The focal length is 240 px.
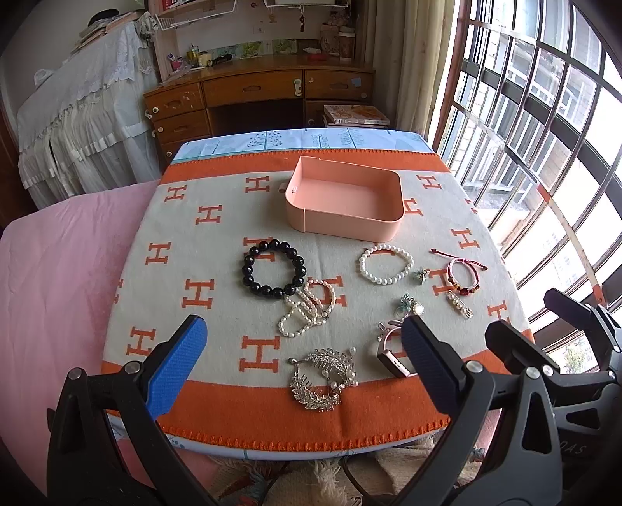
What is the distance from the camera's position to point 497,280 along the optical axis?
29.8cm

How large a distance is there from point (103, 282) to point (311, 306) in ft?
1.765

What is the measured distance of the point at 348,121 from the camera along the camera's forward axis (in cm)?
82.6

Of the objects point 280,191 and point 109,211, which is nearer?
point 280,191

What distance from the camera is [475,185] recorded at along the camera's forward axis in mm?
1224

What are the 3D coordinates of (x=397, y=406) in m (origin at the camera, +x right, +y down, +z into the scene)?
(0.105, 0.183, 0.209)

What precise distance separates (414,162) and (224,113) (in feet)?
3.522

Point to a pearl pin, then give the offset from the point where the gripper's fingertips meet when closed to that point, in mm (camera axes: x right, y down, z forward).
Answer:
(459, 303), offset (220, 49, 149)

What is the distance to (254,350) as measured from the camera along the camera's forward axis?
256 millimetres

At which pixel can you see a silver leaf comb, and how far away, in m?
(331, 359), 0.245 m

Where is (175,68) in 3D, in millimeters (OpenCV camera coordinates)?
(-799, -1090, 1015)

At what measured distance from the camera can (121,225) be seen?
1.788 ft

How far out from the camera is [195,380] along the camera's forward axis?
22.9cm

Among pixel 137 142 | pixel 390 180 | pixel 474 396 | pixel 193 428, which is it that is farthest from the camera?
pixel 137 142

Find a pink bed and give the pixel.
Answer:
[65, 281]

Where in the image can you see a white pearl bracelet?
[386,265]

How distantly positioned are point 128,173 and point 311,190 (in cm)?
131.2

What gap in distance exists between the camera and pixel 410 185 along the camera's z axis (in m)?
0.429

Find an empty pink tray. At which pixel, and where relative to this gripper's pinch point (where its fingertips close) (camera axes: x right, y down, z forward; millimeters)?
[311,218], offset (9, -71, 204)

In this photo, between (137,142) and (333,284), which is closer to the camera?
(333,284)

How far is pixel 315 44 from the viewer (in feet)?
3.714

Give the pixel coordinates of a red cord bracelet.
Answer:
(462, 274)

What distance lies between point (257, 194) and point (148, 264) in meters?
0.226
